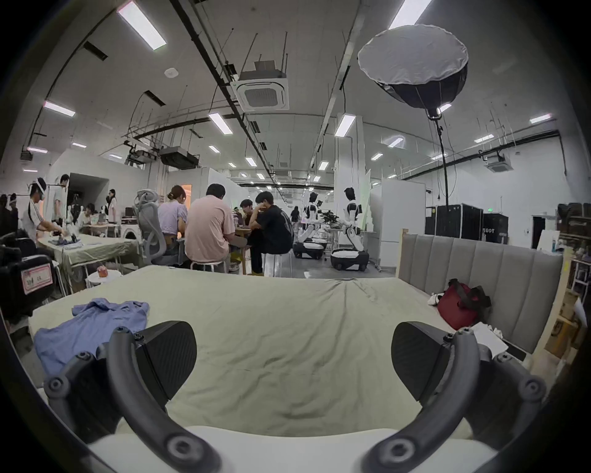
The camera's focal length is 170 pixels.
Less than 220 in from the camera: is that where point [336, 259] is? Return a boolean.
True
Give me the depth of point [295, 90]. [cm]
420.5 cm
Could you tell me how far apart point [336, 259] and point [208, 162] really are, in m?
7.432 m
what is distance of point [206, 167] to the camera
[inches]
245.8 in
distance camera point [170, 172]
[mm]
6121 mm
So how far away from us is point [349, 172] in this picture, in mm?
5850 mm
